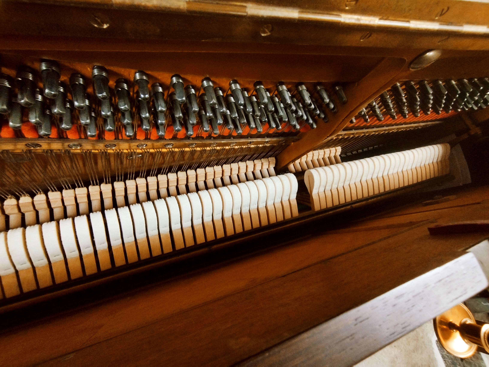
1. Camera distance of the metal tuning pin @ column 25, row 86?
Measured from the camera, the metal tuning pin @ column 25, row 86 is 19.7 cm away.
